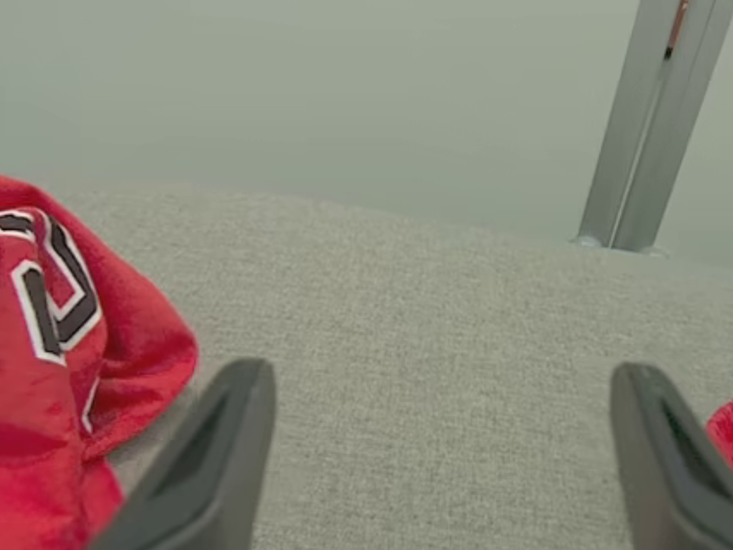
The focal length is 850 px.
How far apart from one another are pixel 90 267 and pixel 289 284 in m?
0.124

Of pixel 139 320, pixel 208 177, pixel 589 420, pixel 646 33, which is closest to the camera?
pixel 139 320

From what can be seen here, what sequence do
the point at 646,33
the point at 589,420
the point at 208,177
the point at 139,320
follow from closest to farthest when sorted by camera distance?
the point at 139,320, the point at 589,420, the point at 646,33, the point at 208,177

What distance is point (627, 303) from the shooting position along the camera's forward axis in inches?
15.73

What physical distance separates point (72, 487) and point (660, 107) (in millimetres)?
639

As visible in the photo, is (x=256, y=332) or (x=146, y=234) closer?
(x=256, y=332)

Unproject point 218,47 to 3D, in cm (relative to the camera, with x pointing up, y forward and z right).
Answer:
(19.6, 75.0, -12.7)

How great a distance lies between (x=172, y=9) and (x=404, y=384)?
0.533 metres

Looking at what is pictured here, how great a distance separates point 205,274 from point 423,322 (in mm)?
100

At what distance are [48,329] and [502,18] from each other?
57.5 centimetres

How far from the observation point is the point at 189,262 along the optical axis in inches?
15.21

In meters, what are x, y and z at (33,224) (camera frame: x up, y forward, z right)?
(0.014, 0.237, -0.091)

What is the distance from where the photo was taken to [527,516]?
10.28 inches

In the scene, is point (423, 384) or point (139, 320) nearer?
point (139, 320)

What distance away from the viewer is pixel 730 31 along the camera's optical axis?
688mm

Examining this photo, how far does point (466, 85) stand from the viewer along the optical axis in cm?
73.7

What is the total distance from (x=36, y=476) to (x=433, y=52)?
587 millimetres

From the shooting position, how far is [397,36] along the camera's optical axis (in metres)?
0.727

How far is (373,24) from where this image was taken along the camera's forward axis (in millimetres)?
725

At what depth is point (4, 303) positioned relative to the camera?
8.38 inches

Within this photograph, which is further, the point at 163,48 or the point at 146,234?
the point at 163,48

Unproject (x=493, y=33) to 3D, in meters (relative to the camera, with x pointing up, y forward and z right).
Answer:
(0.202, 0.715, 0.107)

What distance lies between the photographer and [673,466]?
83 millimetres
